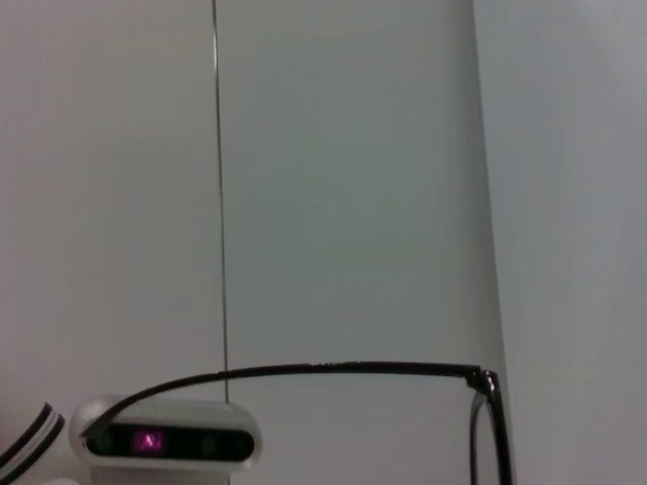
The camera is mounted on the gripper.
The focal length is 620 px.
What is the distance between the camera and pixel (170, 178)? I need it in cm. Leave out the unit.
76.9
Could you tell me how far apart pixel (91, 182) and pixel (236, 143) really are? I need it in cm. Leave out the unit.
17.8
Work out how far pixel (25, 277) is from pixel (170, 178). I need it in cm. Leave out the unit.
20.0
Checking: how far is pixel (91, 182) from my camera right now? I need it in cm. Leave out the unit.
74.8
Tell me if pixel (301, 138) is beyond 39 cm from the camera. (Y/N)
Y
